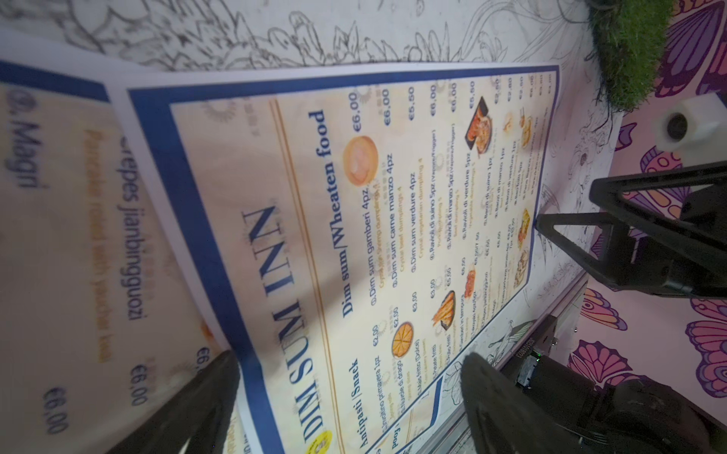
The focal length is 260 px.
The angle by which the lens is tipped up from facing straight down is 42 degrees.
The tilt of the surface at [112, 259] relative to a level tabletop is 2 degrees.
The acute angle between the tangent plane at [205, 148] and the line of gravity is 89 degrees.
